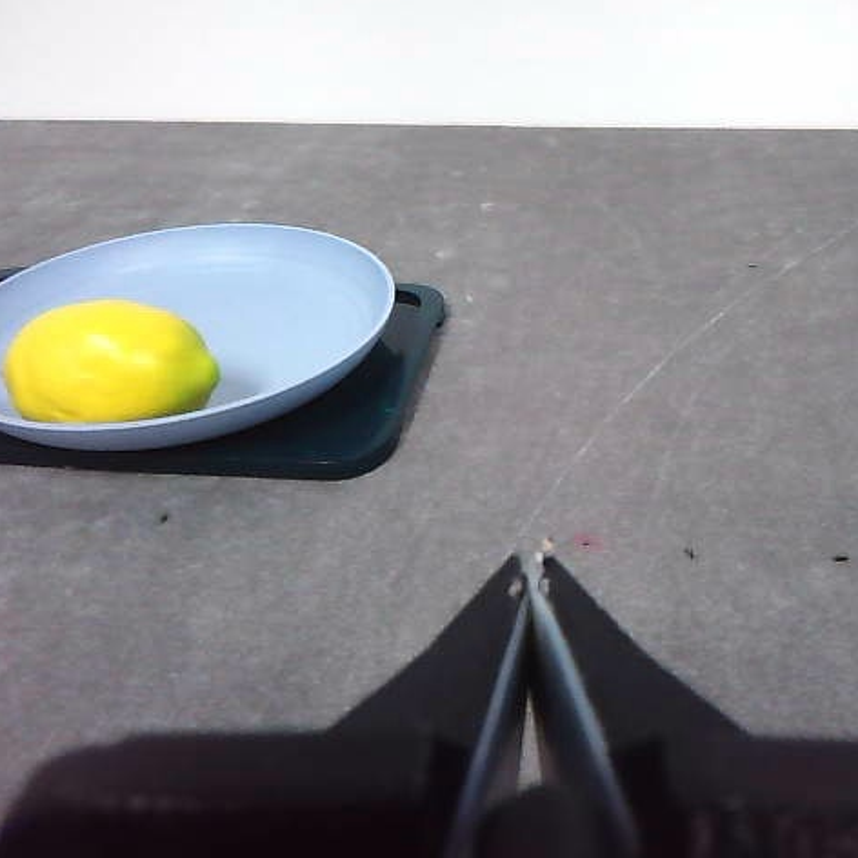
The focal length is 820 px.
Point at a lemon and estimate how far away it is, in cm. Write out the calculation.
Pixel: (93, 359)
Edges: (110, 300), (110, 420)
Span in pixels = 420 - 300 = 120 px
Actual span: about 4.8 cm
Distance = focal length * actual span / span in pixels = 820 * 4.8 / 120 = 32.8 cm
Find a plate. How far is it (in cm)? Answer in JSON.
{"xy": [288, 304], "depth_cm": 42.4}
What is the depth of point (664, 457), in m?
0.341
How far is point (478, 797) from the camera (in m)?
0.082
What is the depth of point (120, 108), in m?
0.747
